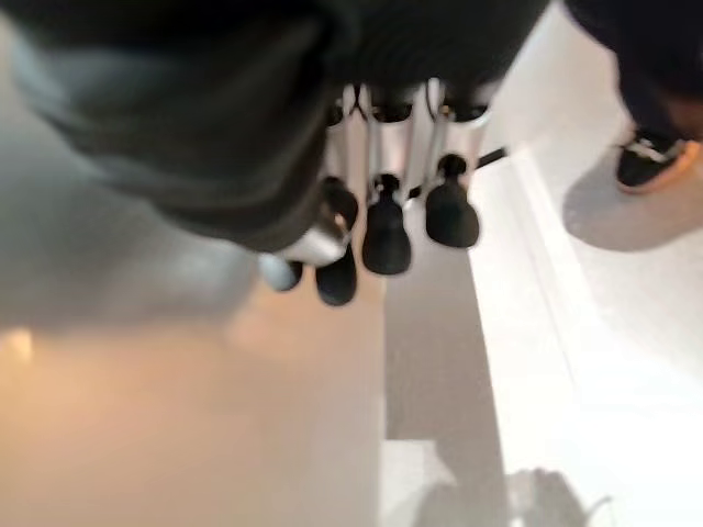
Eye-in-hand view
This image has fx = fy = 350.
Q: Compute the depth of the surface at (399, 25) in camera coordinates. Roughly is fine.
A: 6cm.
Q: how far between the surface at (144, 175) and the surface at (253, 188)
Roughly is fine.
A: 2cm.
Q: Can you tell how far the surface at (412, 60) is from the camera? Roughly is fine.
A: 7cm.
Q: Tell me how far it is between the surface at (256, 192) and the surface at (98, 178). Roughly is fine.
A: 3cm.
Q: How long would a straight line from the surface at (412, 60) to the surface at (293, 93) be? Roughly is fine.
A: 3cm.
